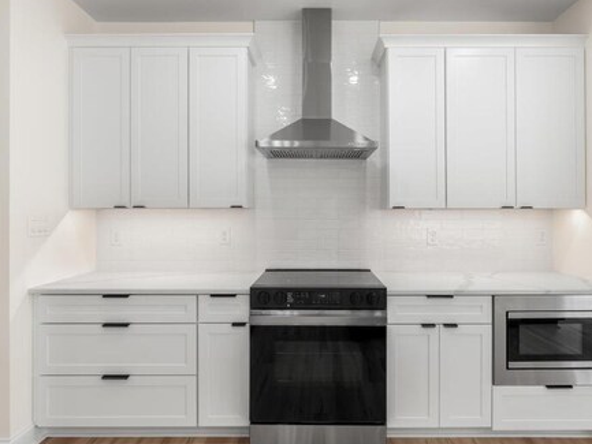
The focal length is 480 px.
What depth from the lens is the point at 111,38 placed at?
10.7 ft

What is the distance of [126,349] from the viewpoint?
9.58 ft

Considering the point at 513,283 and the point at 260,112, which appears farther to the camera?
the point at 260,112

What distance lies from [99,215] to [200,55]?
4.74 feet

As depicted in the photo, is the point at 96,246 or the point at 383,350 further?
the point at 96,246

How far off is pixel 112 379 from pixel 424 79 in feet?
8.90

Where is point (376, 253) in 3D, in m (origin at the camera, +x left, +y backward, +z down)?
(-0.61, -3.60, 0.23)

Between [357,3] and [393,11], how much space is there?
301 millimetres

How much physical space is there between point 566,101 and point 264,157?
83.4 inches

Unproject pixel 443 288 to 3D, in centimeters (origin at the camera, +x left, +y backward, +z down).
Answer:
(-88, -284, 40)

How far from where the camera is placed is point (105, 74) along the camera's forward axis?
3264 mm

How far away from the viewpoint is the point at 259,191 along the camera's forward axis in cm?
362

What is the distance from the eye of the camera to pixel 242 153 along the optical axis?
10.7 ft

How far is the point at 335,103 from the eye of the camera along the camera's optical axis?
11.8 feet

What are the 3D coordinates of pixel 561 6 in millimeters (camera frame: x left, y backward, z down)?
(-1861, -3277, -1515)

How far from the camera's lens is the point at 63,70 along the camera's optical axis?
128 inches

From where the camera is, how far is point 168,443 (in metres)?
2.93

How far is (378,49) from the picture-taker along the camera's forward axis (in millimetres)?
3380

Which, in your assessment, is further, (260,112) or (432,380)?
(260,112)

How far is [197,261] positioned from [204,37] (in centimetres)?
159

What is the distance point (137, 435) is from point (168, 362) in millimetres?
509
